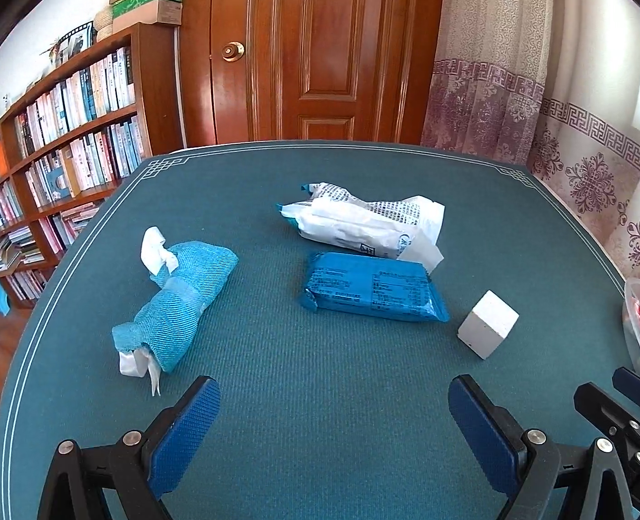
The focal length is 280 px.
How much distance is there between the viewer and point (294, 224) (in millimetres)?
229

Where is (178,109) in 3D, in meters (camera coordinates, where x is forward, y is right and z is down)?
(0.799, -0.498, -0.547)

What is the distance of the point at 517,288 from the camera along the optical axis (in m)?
0.22

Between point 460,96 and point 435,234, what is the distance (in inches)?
21.05

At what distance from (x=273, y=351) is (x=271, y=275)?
2.67 inches

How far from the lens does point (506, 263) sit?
0.24 m

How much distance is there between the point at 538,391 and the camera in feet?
0.46

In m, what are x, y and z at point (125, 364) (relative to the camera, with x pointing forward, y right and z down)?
(0.130, -0.119, 0.058)

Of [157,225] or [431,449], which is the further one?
[157,225]

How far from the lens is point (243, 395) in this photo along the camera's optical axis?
14.7cm

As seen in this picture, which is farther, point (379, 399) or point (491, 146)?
point (491, 146)

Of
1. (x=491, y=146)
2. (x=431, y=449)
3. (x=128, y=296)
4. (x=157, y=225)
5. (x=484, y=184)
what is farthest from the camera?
(x=491, y=146)

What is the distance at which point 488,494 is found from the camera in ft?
0.31

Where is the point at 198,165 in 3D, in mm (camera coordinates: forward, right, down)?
(390, -188, -150)

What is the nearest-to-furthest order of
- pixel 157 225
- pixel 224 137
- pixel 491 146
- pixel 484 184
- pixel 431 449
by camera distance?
pixel 431 449 → pixel 157 225 → pixel 484 184 → pixel 491 146 → pixel 224 137

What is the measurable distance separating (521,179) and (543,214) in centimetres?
12.5

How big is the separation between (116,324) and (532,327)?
34.8 centimetres

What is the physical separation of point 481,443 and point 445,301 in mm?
148

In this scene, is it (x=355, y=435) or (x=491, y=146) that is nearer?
(x=355, y=435)

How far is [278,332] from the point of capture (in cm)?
18.1

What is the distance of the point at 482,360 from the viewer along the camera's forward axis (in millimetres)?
164

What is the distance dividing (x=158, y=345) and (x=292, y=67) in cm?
91.5

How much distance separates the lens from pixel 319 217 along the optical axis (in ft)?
0.73
